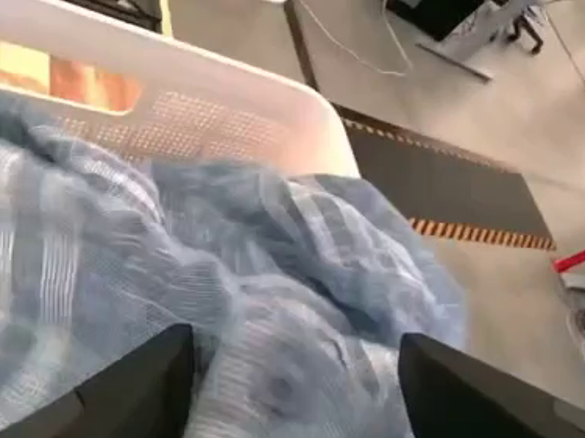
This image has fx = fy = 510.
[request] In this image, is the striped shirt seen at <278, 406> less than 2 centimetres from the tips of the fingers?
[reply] yes
